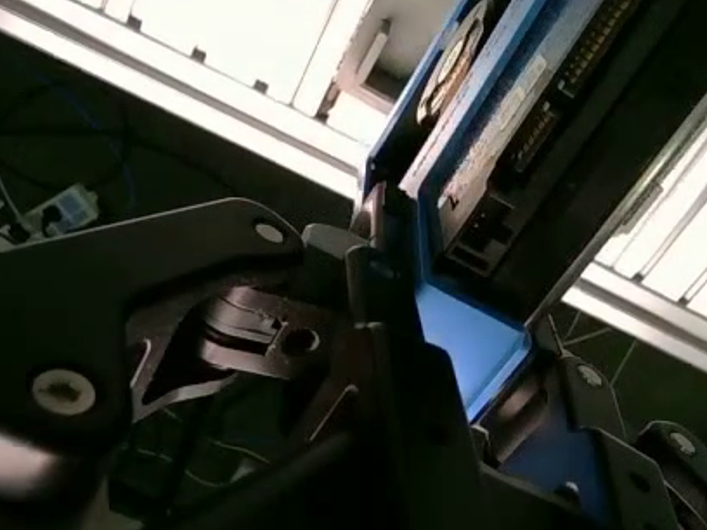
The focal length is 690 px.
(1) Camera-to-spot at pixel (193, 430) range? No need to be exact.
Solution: 1580 mm
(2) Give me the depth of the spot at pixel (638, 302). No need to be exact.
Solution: 472 mm
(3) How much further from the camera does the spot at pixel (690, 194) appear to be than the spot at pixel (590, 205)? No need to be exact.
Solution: 307 mm
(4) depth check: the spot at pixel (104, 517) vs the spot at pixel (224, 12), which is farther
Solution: the spot at pixel (224, 12)
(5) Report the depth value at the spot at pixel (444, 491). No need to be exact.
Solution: 75 mm
